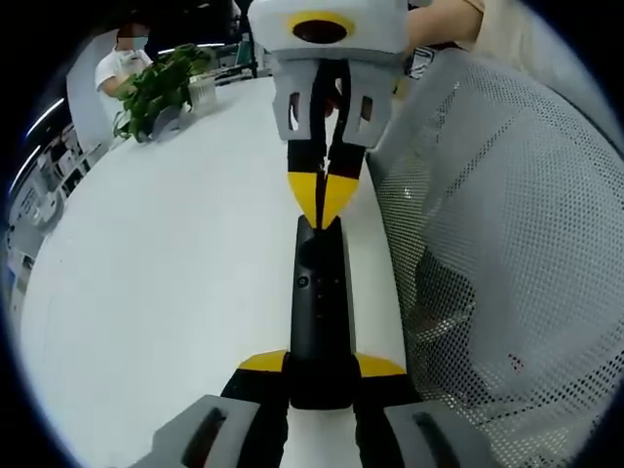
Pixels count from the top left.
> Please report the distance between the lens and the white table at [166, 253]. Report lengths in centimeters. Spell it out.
seventeen centimetres
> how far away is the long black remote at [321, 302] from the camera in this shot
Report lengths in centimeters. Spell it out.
fourteen centimetres
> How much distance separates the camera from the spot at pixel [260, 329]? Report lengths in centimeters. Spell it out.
fourteen centimetres
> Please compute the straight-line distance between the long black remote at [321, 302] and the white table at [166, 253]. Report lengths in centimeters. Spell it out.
seventeen centimetres
